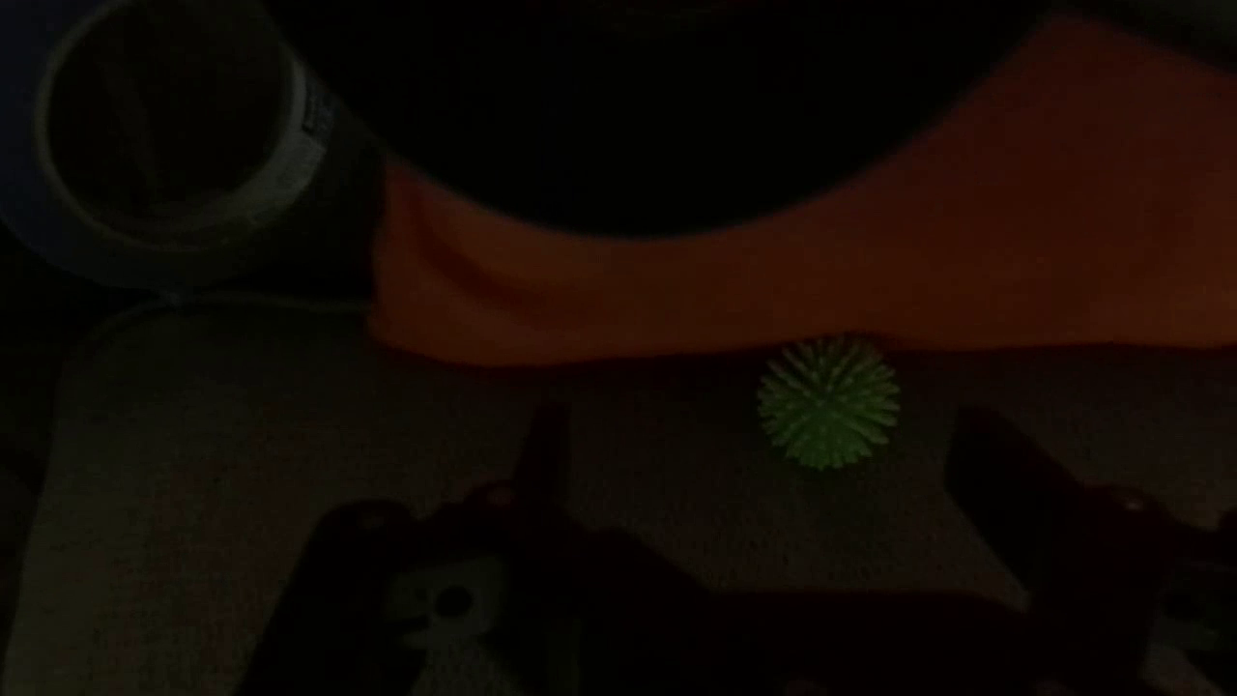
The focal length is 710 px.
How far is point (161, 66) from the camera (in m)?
0.201
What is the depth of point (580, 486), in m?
0.198
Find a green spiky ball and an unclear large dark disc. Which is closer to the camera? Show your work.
Green spiky ball: pixel (827, 401), depth ≈ 19.1 cm
Unclear large dark disc: pixel (638, 116), depth ≈ 8.6 cm
Comparison: 8.6 < 19.1
Answer: unclear large dark disc
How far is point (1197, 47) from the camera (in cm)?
9.3
